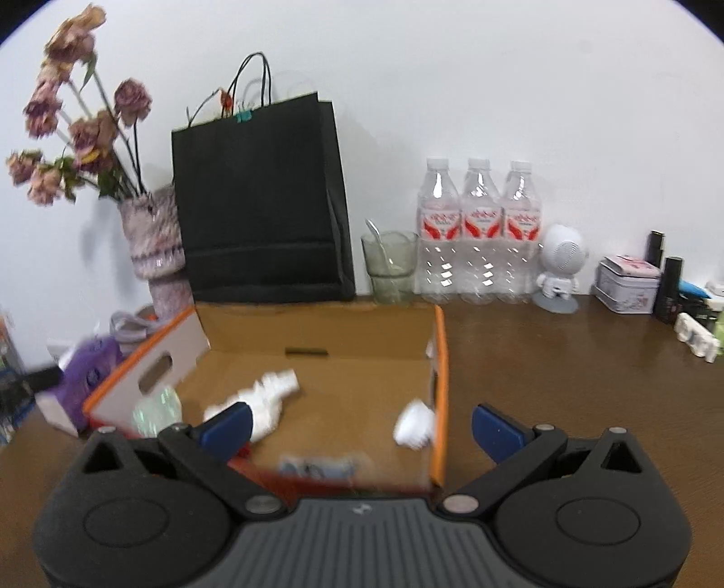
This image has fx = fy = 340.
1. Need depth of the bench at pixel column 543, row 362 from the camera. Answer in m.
0.37 metres.
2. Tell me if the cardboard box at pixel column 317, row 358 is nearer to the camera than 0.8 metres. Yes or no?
Yes.
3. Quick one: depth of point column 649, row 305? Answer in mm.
431 millimetres.
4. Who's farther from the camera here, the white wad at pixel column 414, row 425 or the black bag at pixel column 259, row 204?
The black bag.
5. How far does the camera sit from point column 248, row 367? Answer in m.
0.41 metres.
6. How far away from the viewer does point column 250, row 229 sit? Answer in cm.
45 centimetres.
